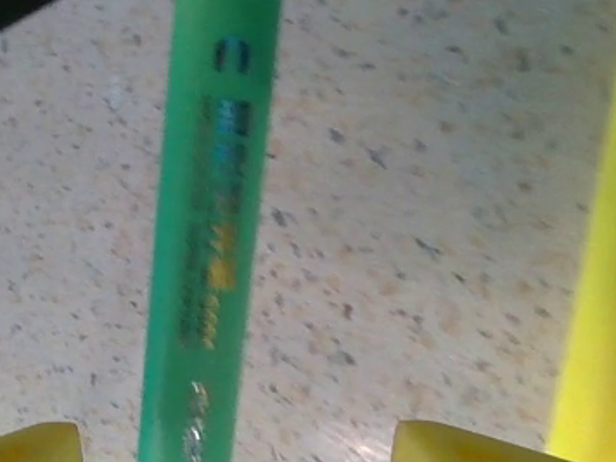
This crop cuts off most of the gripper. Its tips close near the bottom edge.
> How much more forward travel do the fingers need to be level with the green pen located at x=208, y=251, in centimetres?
1.5
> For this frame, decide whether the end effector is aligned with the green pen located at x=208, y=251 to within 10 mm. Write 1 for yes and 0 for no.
0
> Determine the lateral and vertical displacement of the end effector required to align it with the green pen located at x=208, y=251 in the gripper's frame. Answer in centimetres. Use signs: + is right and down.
-0.4, -2.4
